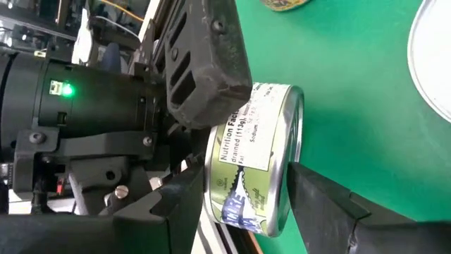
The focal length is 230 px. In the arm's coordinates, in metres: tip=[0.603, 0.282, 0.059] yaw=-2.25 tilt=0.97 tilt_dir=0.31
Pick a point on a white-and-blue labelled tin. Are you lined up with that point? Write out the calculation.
White-and-blue labelled tin: pixel (251, 159)
Where the gripper would land if lowered vertically: (248, 168)
Offset right in the picture ≈ 0.010 m
Offset up in the picture ≈ 0.005 m
Picture right, in the arm's axes = (cos(yaw), sin(yaw)) = (cos(-2.25), sin(-2.25)) = (-0.628, -0.778)
Picture up, in the arm's axes = (-sin(yaw), cos(yaw)) = (0.778, -0.628)
Move = offset right × picture right + offset up × picture up = 0.010 × (-0.628, -0.778) + 0.005 × (0.778, -0.628) = (-0.002, -0.011) m
New position = tip + move = (0.603, 0.282) + (-0.002, -0.011) = (0.601, 0.271) m
Length of the move = √((-0.002)² + (-0.011)²) = 0.011 m
Lined up (within 0.02 m)? 0.011 < 0.02, so yes
